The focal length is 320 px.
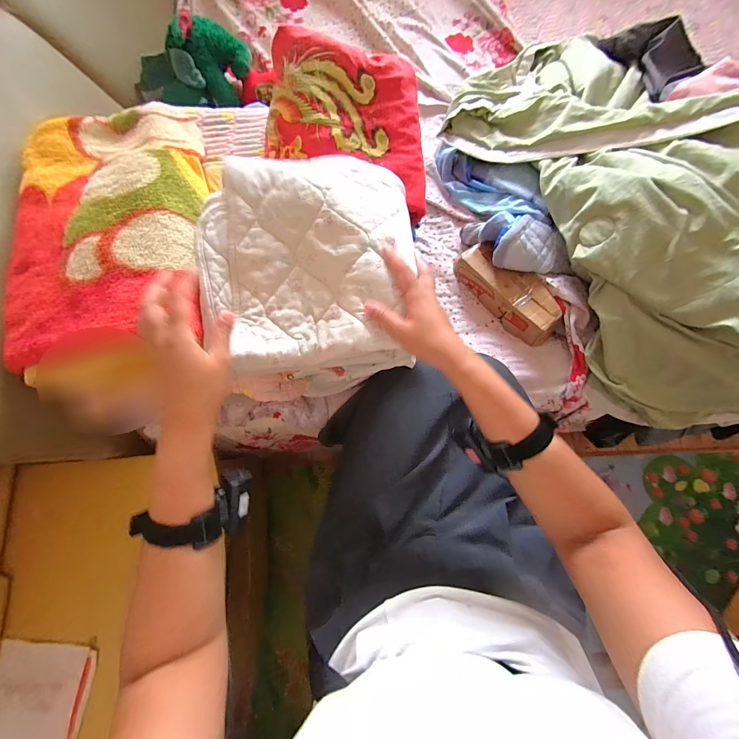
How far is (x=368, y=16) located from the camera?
3.185ft

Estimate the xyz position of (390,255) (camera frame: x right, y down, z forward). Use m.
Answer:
(0.025, -0.140, 0.391)

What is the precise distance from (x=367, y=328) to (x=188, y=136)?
45.5cm

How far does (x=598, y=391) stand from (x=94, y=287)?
89.0 centimetres

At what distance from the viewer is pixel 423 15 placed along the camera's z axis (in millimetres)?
1001

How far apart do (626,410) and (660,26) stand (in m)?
0.906

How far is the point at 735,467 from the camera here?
1.240m

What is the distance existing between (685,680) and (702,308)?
22.05 inches

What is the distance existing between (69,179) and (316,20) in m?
1.024

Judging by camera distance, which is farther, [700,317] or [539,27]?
[539,27]

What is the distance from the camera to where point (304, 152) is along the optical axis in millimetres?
558

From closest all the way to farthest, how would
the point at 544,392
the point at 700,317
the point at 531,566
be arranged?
1. the point at 531,566
2. the point at 700,317
3. the point at 544,392

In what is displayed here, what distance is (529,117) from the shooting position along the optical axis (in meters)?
0.726

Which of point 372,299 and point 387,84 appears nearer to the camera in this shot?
point 372,299

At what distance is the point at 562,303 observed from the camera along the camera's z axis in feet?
2.236

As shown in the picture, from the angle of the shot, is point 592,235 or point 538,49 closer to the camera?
point 592,235

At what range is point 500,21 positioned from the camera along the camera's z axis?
0.946m

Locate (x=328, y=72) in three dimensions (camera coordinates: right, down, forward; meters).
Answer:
(-0.070, -0.503, 0.539)

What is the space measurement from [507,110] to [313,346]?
79.7cm

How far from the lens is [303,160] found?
0.431 metres

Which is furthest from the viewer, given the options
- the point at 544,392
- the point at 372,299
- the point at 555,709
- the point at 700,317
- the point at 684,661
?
the point at 544,392

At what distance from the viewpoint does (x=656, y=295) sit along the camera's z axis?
0.553 m

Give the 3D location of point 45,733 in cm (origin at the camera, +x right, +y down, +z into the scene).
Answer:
(-53.2, 59.8, 52.2)
